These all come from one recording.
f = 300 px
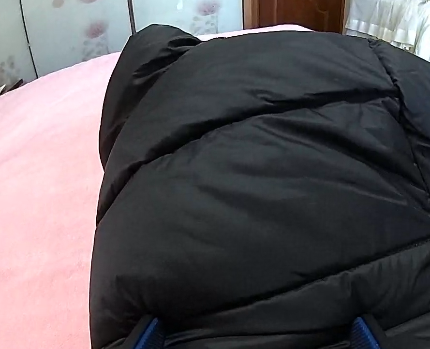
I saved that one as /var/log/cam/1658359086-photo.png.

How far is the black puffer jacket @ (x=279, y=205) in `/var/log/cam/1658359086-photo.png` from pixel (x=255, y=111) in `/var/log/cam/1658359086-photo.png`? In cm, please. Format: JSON {"value_cm": 4.5}
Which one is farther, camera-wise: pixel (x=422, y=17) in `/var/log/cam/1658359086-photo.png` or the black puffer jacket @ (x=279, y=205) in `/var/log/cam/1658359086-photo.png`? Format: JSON {"value": "pixel (x=422, y=17) in `/var/log/cam/1658359086-photo.png`"}
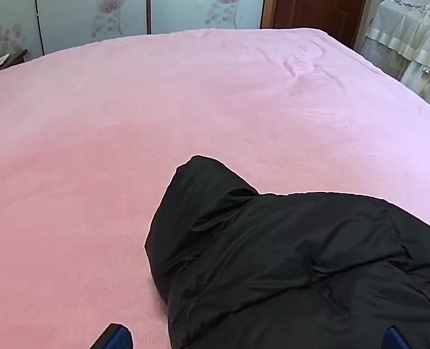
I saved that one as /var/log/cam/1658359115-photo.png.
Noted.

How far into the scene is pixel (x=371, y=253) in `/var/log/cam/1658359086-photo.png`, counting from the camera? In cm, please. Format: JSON {"value_cm": 10.2}
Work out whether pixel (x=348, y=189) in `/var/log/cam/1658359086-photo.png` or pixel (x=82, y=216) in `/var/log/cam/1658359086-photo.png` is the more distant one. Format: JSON {"value": "pixel (x=82, y=216) in `/var/log/cam/1658359086-photo.png`"}
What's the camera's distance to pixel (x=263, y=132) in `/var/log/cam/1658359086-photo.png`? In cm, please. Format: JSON {"value_cm": 12.0}
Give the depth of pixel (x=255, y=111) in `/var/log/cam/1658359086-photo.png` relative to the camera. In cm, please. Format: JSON {"value_cm": 12.8}
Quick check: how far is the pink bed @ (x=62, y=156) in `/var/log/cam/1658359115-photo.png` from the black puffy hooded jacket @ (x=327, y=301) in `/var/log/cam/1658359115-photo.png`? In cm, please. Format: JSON {"value_cm": 42.5}
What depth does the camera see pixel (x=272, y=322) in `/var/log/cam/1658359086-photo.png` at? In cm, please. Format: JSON {"value_cm": 9.3}
